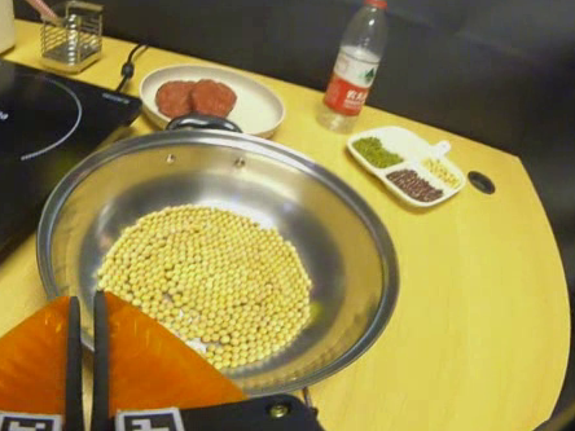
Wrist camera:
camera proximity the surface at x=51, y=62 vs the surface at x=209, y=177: surface at x=209, y=177
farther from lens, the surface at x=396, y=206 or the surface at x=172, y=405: surface at x=396, y=206
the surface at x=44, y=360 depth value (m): 0.09
